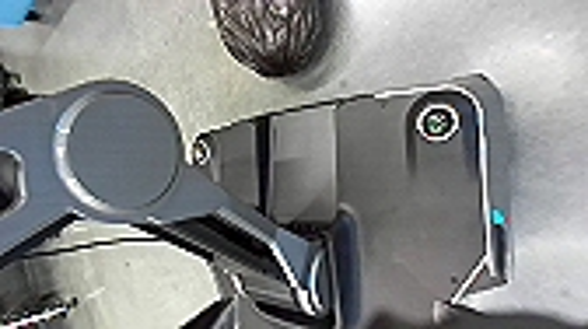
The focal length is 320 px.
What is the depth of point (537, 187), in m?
0.624
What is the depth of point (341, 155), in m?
0.556
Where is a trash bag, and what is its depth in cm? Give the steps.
Location: (271, 29)
Opposite edges: (222, 38), (316, 38)
Size in pixels = 316 - 222 = 94 px
True size ≈ 23.4 cm
Distance = focal length · true size / size in pixels = 320 · 23.4 / 94 = 79.7 cm
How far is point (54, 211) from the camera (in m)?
0.246
